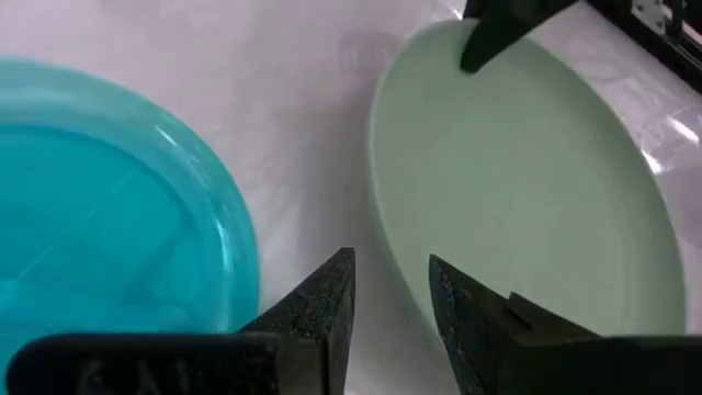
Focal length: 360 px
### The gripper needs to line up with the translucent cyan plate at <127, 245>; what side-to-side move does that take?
0.091 metres to the left

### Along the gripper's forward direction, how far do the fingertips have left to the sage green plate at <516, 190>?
0.104 metres

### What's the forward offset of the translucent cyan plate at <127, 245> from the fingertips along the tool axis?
0.016 metres

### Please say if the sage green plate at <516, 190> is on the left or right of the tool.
right

